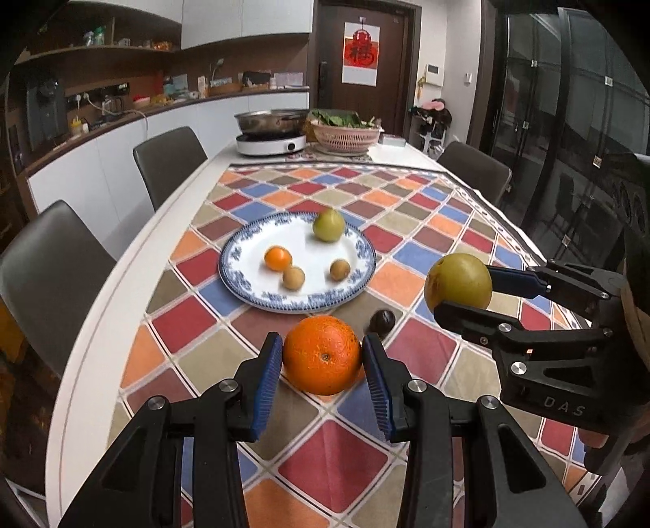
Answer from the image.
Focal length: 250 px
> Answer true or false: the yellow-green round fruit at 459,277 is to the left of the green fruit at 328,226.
False
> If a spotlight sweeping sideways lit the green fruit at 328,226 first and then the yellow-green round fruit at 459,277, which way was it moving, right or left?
Right
